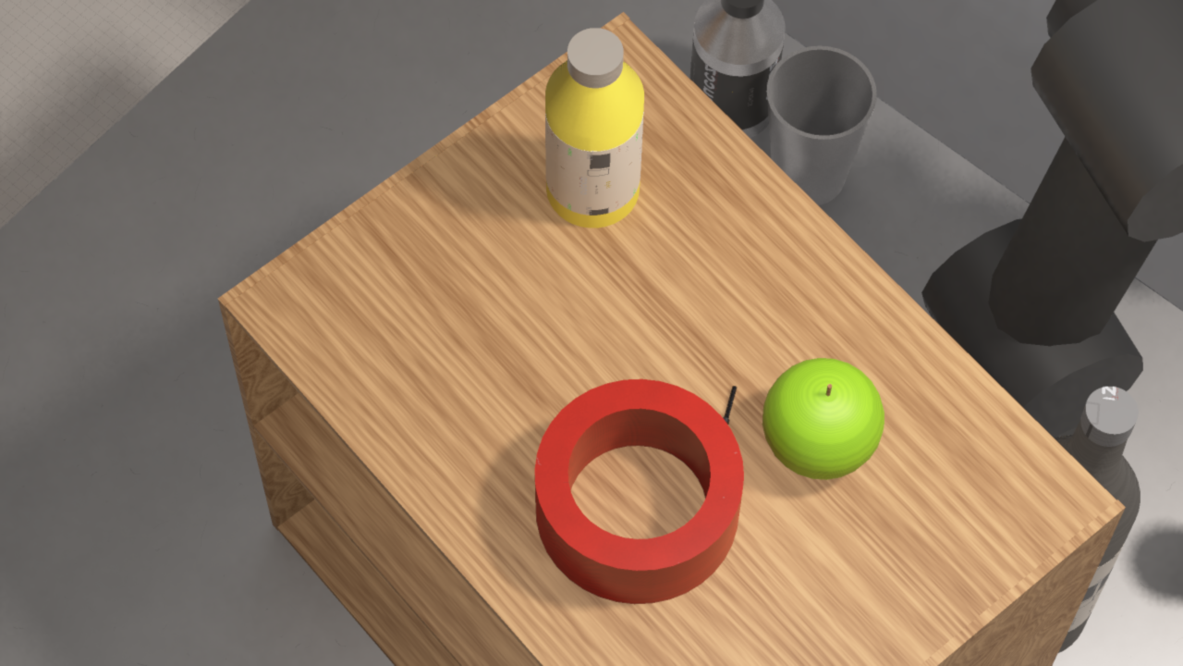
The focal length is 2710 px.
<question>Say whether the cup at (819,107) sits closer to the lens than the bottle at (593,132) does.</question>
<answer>no</answer>
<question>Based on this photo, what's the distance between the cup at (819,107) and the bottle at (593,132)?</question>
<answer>0.49 metres</answer>
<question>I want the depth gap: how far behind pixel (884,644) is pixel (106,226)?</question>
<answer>0.49 metres</answer>
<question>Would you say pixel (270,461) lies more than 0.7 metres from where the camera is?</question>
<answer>yes</answer>
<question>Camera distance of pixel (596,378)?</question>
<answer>1.52 metres</answer>
